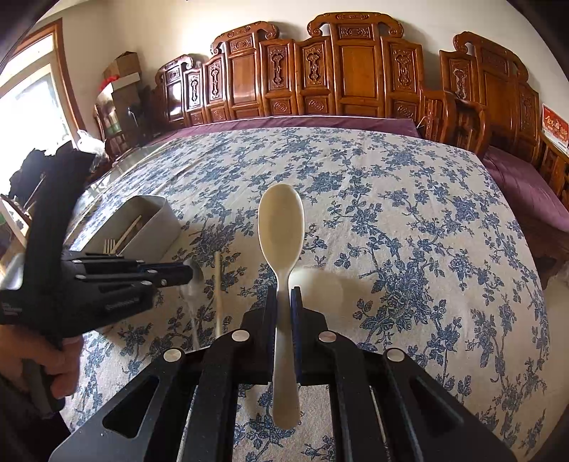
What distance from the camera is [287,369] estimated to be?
0.089 metres

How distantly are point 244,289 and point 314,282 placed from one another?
0.071m

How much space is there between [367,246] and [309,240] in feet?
0.219

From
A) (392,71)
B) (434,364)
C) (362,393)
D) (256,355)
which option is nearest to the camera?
(362,393)

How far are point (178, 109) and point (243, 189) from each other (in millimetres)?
1649

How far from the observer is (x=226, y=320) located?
19.2 centimetres

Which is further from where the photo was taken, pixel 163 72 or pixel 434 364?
pixel 163 72

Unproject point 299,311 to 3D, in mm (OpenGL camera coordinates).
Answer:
(8, -33, -98)

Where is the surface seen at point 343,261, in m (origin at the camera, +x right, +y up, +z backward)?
(0.062, -0.022, -0.220)

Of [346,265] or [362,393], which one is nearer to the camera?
[362,393]

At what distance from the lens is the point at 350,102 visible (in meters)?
0.943

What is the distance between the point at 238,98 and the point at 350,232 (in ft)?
4.424

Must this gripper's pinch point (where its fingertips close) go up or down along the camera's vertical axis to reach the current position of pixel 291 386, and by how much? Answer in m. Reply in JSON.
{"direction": "down", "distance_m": 0.030}

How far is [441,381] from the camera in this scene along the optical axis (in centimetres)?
11.4

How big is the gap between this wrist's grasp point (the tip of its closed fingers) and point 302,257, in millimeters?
106

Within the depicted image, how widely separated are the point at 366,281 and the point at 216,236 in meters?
0.191

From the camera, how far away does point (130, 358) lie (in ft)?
0.541

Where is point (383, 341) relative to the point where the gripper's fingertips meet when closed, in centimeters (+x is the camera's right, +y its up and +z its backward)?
(8.2, -4.8, -2.5)

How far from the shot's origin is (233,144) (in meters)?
0.530

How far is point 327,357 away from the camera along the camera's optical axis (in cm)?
7.1

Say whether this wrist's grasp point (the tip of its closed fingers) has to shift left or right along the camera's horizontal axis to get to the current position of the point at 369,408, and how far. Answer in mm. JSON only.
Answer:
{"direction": "right", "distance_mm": 22}

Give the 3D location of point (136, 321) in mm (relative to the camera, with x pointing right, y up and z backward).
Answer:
(-169, -94, -198)

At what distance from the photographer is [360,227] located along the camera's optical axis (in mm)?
250

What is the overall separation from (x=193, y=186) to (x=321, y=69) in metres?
1.026

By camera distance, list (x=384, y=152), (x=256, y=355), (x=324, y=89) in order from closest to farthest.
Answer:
(x=256, y=355), (x=384, y=152), (x=324, y=89)

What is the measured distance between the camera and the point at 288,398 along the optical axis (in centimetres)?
8.0

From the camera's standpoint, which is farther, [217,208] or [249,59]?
[249,59]
